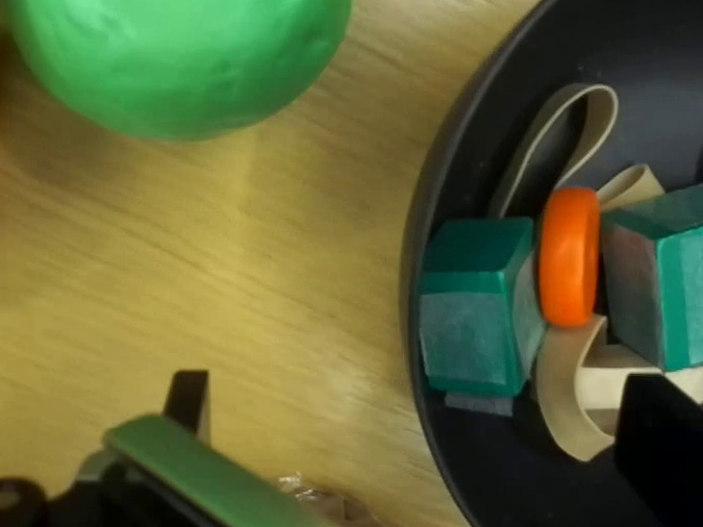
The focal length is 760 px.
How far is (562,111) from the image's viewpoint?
225 mm

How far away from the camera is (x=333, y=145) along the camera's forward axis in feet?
0.708

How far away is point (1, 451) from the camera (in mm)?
213

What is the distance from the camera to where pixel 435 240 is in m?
0.206

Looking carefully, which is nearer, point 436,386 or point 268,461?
point 436,386

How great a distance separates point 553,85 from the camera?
217 millimetres

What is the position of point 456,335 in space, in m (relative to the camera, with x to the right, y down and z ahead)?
(0.025, 0.018, 0.191)

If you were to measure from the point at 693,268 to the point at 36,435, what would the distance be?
0.613ft

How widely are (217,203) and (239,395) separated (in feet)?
0.188

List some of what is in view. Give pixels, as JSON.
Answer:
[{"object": "orange ring", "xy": [568, 258]}]

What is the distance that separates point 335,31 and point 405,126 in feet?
0.199

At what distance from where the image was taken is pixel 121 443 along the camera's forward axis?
105 mm

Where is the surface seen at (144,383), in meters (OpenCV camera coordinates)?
(-0.061, 0.035, 0.218)

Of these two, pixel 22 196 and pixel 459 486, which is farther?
pixel 22 196

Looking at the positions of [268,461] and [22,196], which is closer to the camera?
[22,196]

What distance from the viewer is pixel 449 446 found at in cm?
18.2

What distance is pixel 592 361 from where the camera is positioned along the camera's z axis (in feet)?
0.744
